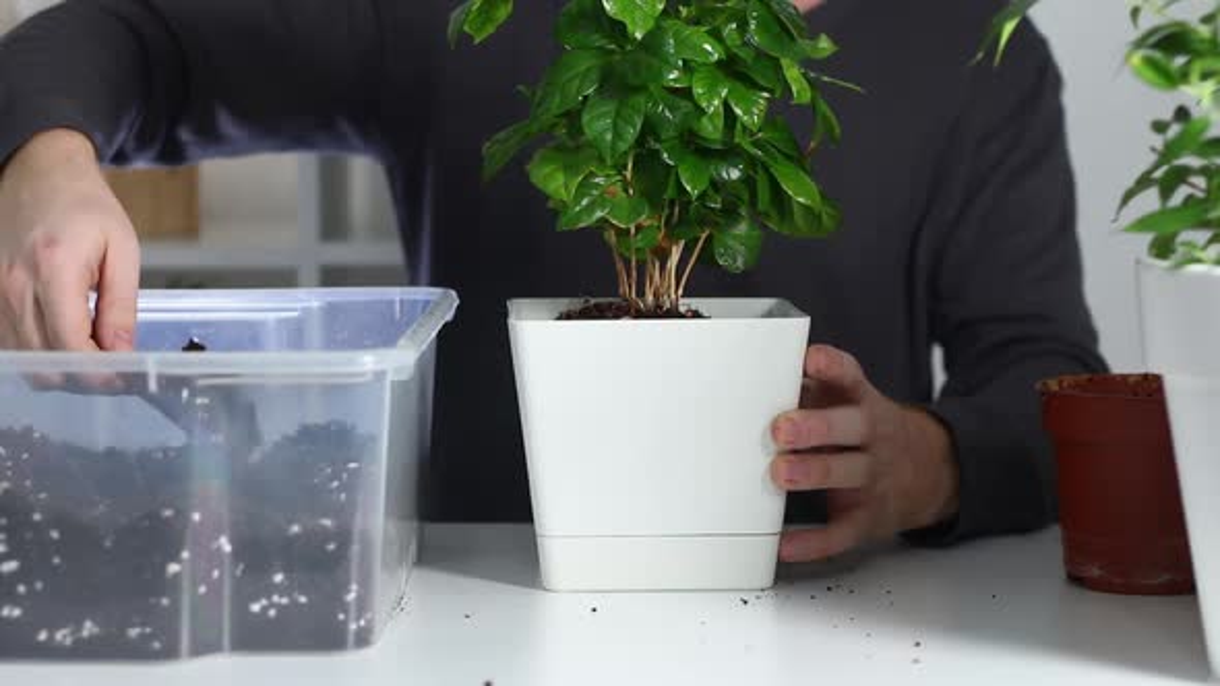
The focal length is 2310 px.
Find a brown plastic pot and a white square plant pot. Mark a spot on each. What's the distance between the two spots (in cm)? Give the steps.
Brown plastic pot: pixel (1117, 484), depth ~ 128.8 cm
White square plant pot: pixel (656, 443), depth ~ 125.3 cm
Difference across the image ~ 25.9 cm
Depth difference = 128.8 - 125.3 = 3.5 cm
Straight-line distance = sqrt(difference across the image**2 + depth difference**2) = sqrt(25.9**2 + 3.5**2) = 26.1 cm
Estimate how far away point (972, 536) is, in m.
1.432
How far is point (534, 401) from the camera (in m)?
1.238
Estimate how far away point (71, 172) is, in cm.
132.0
